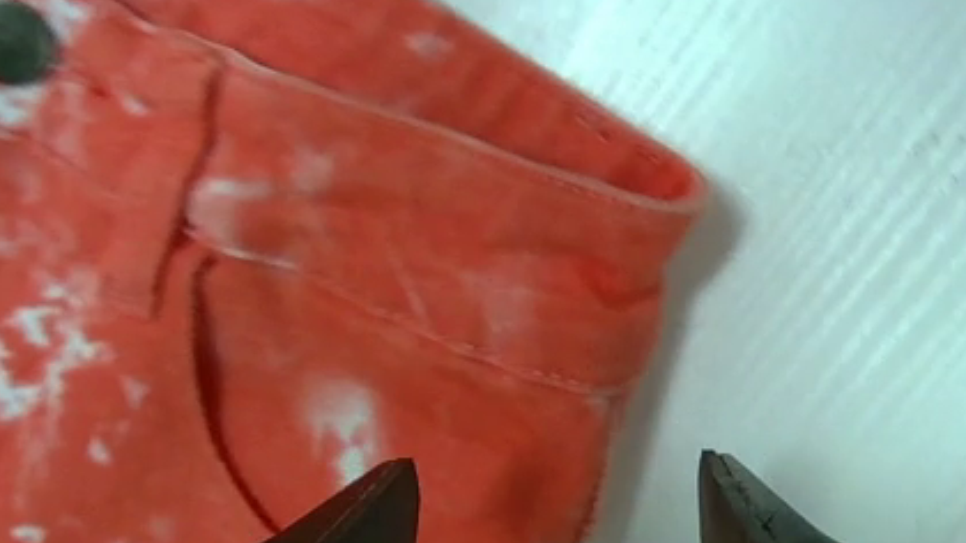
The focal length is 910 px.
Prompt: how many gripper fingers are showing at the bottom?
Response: there are two gripper fingers showing.

Prompt: Does the button at pixel column 12, row 37 appear on the left or right relative to the tool tip?
Response: Left.

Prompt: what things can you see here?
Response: a garment, a pale surface, gripper fingers

Prompt: Estimate how much forward motion is left before the fingertips come level with the button at pixel column 12, row 37. A rough figure will do.
Response: Close to 4 in.

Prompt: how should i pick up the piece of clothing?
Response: pinch a fold of the fabric near its waistband and lift it gently.

